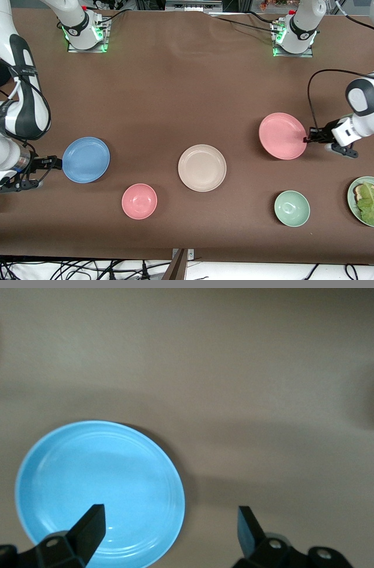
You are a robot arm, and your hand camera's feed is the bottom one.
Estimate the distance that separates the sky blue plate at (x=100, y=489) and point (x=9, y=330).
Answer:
About 21.2 cm.
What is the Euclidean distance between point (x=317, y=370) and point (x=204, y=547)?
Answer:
About 26.5 cm.
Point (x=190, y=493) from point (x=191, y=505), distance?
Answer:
About 1.7 cm.
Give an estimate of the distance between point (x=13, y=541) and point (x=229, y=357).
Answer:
About 36.7 cm.
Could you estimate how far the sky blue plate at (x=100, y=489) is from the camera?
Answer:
About 28.1 cm.
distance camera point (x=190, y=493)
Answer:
About 28.8 cm.
